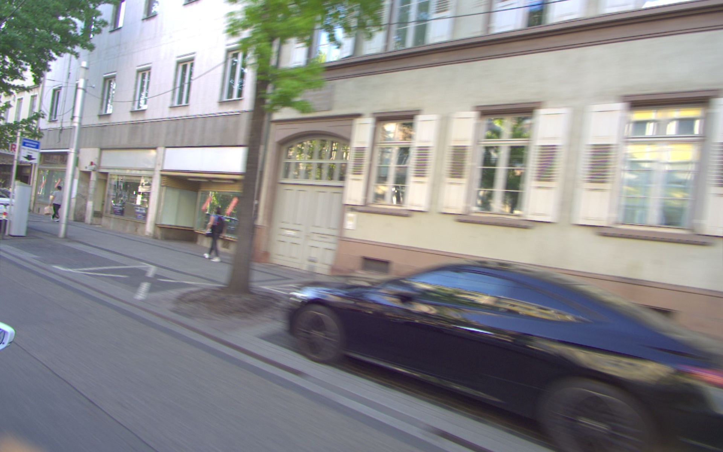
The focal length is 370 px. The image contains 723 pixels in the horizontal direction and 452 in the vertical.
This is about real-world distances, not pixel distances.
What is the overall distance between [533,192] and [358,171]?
14.9ft

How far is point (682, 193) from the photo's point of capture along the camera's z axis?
7326 mm

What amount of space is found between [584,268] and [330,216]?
267 inches

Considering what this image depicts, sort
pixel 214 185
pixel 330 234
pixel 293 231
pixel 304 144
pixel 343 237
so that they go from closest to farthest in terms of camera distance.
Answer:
pixel 343 237 → pixel 330 234 → pixel 293 231 → pixel 304 144 → pixel 214 185

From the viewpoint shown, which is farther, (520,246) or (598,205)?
(520,246)

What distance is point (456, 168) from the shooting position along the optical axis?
348 inches

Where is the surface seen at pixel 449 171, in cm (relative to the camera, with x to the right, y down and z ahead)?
(207, -150, 896)

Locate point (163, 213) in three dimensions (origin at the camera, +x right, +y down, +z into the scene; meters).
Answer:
(-8.54, -0.93, 15.91)

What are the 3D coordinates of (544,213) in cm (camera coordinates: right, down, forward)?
(384, -47, 788)

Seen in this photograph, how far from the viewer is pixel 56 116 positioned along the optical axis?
72.9 ft

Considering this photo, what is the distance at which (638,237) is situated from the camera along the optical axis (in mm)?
6971

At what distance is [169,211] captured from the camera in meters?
16.2

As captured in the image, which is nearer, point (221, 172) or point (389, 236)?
point (389, 236)

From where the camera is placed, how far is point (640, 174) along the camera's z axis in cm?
769

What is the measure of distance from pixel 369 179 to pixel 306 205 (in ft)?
8.39

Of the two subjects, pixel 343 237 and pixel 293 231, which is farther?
pixel 293 231

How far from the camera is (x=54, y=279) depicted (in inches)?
280

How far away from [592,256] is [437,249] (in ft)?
10.6

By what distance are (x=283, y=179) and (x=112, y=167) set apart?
11.1 m

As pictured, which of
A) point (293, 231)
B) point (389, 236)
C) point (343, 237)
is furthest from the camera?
point (293, 231)

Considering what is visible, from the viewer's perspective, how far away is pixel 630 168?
25.5 feet

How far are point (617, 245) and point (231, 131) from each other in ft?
39.8

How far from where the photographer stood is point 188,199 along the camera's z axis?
55.9ft
